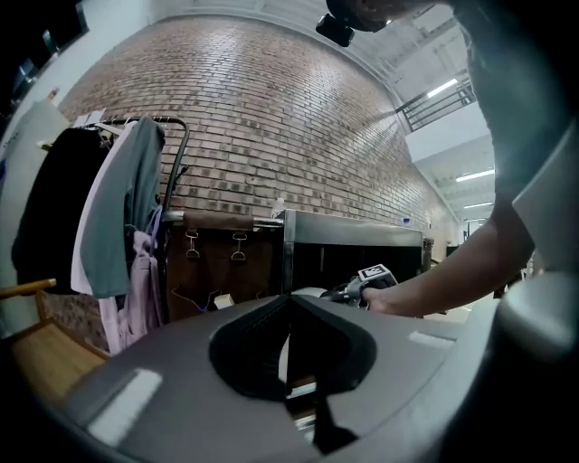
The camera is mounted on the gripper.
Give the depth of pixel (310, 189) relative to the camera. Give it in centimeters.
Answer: 90.6
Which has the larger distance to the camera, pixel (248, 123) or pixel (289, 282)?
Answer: pixel (248, 123)
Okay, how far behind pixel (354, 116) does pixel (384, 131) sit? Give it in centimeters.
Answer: 26.8
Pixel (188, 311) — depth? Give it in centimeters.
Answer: 22.8
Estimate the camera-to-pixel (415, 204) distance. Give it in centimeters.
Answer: 167.4
